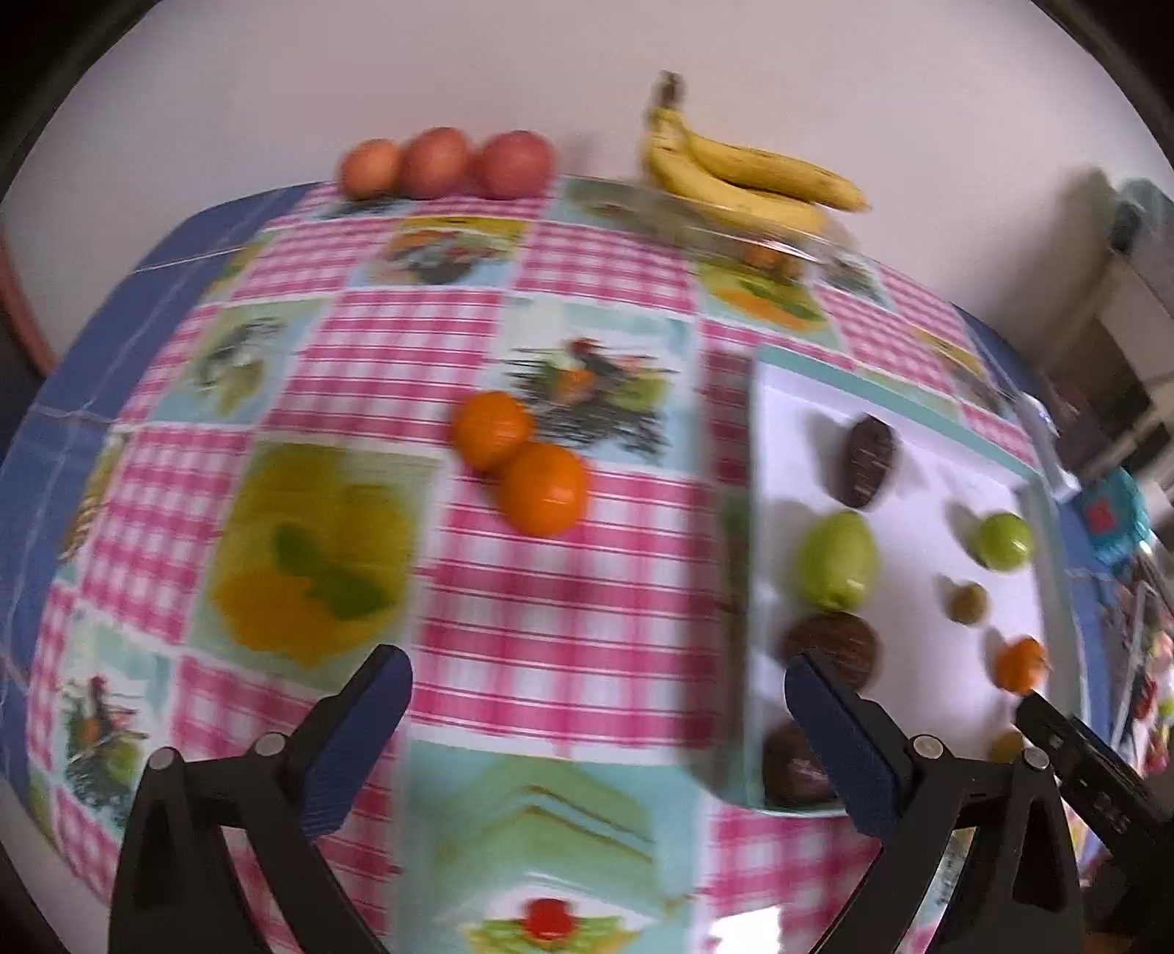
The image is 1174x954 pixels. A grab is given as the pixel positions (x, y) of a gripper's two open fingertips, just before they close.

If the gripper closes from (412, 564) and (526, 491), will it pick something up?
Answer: No

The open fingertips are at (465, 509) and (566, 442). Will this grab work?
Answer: Yes

